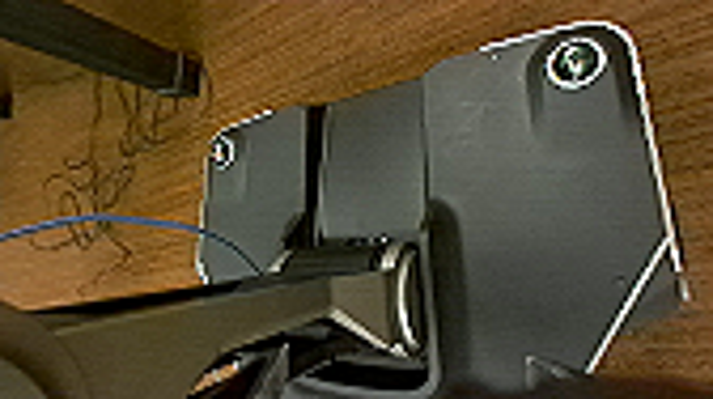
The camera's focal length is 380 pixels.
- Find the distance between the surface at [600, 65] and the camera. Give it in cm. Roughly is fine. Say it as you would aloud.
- Forty centimetres
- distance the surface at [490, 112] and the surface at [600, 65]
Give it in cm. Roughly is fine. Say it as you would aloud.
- Twelve centimetres
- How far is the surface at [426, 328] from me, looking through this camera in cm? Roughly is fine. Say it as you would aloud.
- Forty-one centimetres
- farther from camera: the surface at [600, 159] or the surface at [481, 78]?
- The surface at [481, 78]
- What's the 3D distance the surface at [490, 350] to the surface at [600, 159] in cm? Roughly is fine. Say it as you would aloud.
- Twenty-three centimetres
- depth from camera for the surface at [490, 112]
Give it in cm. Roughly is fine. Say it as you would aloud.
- Forty-six centimetres
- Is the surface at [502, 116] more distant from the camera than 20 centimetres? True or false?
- True
